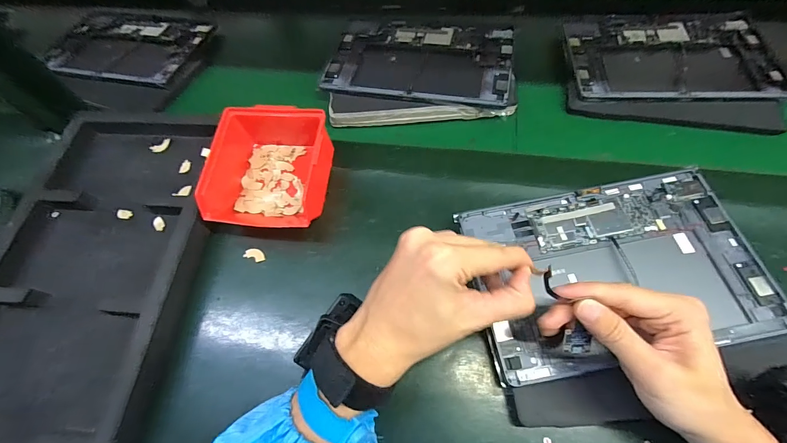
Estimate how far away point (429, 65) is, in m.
0.48
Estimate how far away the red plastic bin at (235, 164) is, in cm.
39.4
